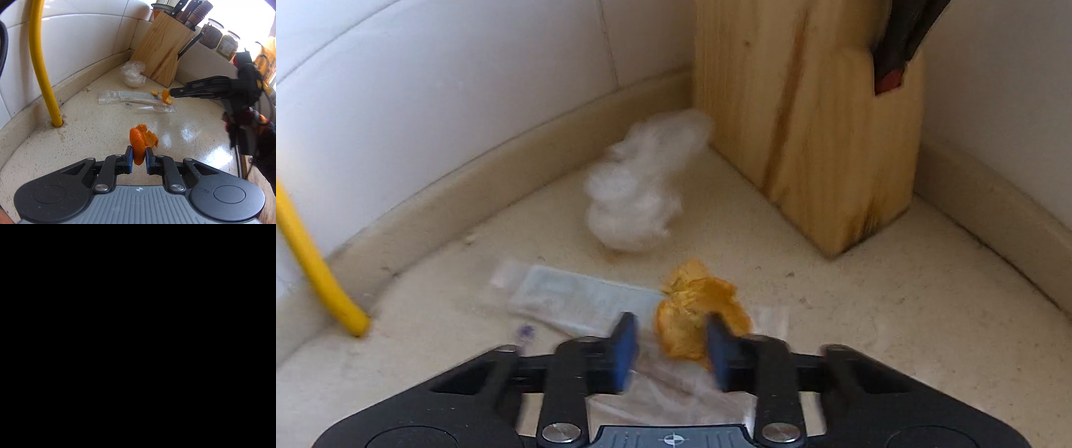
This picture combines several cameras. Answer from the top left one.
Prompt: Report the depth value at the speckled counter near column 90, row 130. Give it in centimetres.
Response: It's about 20.1 cm away.

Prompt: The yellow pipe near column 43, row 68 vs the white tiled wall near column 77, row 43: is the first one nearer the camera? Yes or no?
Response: Yes.

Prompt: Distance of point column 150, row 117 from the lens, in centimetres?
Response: 26.9 cm, roughly.

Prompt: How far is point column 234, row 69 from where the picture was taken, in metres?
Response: 0.343 m, roughly.

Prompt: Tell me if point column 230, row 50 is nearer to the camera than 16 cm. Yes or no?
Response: No.

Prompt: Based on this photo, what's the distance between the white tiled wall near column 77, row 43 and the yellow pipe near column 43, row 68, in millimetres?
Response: 105 mm or so.

